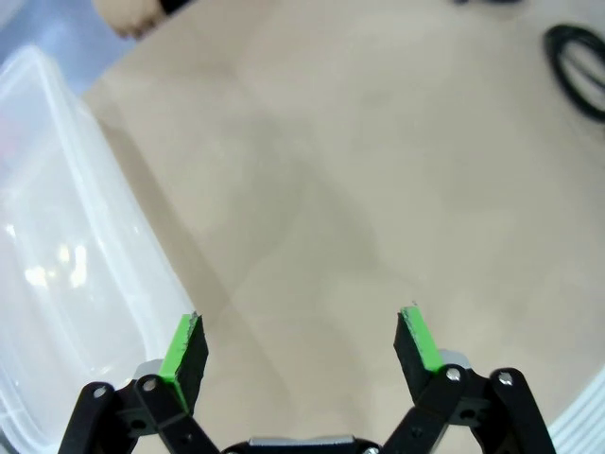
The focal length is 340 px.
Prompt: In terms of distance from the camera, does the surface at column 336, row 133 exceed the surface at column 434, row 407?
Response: Yes.

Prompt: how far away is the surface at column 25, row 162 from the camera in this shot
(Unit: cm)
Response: In this image, the depth of the surface at column 25, row 162 is roughly 31.2 cm.

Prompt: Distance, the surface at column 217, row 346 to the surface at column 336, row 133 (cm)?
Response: Straight-line distance, the surface at column 217, row 346 to the surface at column 336, row 133: 21.3 cm.

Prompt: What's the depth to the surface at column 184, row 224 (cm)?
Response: The distance from the camera to the surface at column 184, row 224 comes out to 29.8 cm.

